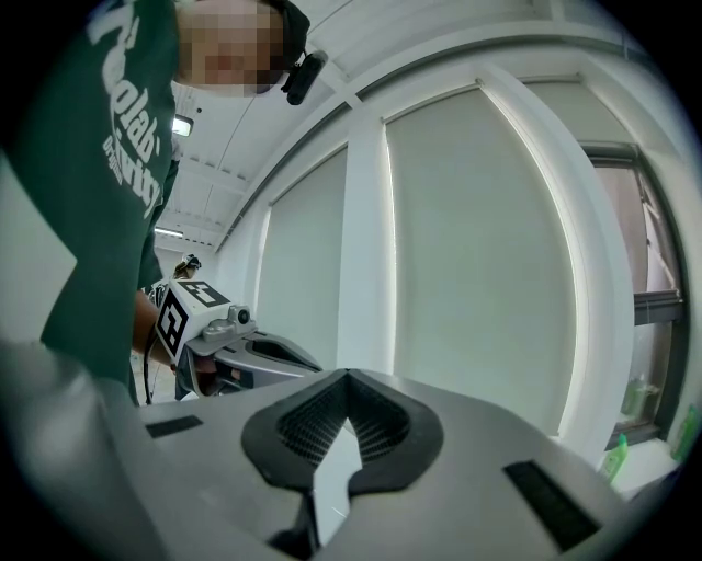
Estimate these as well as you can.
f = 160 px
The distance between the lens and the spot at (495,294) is 53 cm.
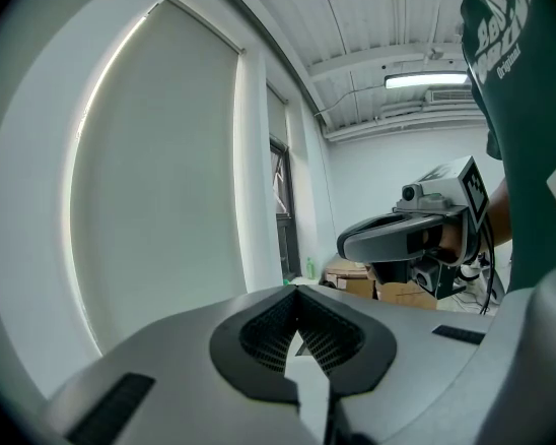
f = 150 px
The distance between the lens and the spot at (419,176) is 199 cm.
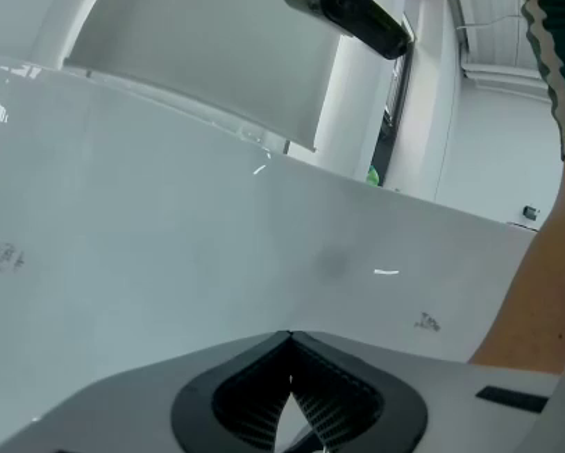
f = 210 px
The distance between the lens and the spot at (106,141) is 18 cm.
